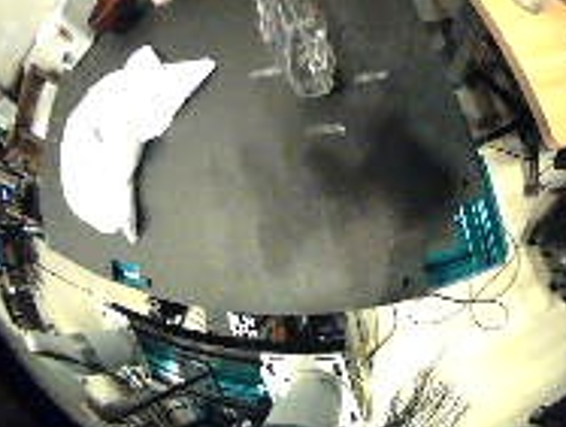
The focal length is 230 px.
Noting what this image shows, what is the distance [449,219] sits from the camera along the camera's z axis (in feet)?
0.72

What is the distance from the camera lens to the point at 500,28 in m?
0.16

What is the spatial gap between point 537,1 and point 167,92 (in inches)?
25.97

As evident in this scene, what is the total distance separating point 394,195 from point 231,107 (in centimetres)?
25.0

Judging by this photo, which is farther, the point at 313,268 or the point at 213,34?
the point at 213,34

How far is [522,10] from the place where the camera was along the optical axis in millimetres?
130

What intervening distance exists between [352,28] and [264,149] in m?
0.22

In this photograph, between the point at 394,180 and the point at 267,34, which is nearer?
the point at 267,34

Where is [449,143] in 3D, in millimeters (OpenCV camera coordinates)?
(192, -67, 212)

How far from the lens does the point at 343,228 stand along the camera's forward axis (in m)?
0.26

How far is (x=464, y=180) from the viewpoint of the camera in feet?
0.69

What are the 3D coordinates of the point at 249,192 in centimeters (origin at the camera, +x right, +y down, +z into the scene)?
(-4.2, -2.5, 29.9)

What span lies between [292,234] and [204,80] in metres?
0.27

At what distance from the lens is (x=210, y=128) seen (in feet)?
1.05

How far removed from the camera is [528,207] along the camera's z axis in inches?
29.67

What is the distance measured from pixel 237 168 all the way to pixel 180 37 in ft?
1.02

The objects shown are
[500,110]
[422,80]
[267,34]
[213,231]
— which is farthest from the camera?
[500,110]

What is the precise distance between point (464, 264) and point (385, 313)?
3.225 feet

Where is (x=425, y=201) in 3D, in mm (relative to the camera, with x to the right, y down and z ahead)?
(154, -3, 228)

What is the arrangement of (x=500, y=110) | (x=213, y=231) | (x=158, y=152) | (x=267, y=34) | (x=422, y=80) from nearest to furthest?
(x=267, y=34), (x=422, y=80), (x=213, y=231), (x=158, y=152), (x=500, y=110)

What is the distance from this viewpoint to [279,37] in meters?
0.15

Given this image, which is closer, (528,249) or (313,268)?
(313,268)

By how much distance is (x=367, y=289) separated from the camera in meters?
0.26
